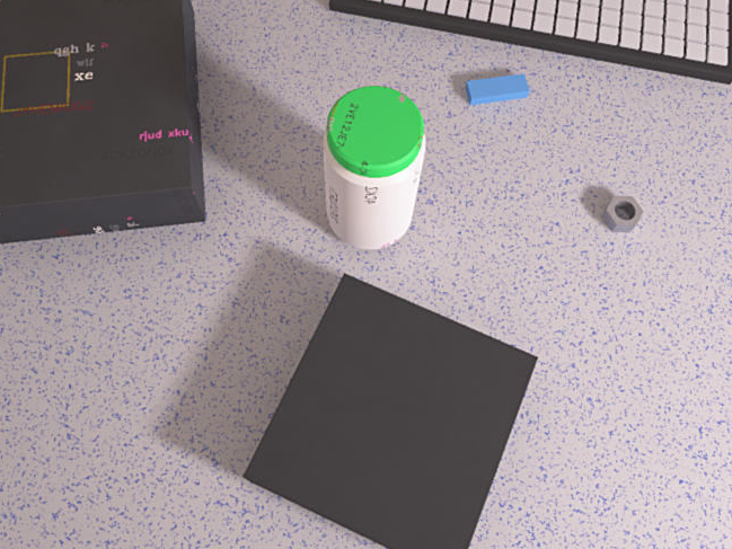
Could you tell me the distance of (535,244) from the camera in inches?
21.85

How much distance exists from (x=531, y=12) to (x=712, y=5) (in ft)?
0.538

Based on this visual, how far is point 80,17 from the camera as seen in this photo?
55.0cm

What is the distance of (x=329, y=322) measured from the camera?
48.6 cm

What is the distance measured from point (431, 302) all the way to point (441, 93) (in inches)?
7.47

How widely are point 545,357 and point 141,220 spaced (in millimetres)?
319

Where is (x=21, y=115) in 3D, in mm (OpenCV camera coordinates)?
(-251, -116, 517)

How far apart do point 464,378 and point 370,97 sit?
194 millimetres

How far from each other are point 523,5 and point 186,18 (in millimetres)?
290

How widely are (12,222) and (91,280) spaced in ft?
0.223

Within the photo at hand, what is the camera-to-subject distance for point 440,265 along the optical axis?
547 mm

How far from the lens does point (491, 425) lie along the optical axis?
0.464 meters

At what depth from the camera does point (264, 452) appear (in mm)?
455

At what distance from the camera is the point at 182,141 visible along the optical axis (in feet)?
1.683

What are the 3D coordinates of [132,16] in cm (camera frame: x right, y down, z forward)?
(-18.3, -20.2, 55.1)

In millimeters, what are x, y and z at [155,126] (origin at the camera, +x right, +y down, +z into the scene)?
(-154, -108, 517)

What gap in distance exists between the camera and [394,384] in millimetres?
472

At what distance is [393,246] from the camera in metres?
0.551
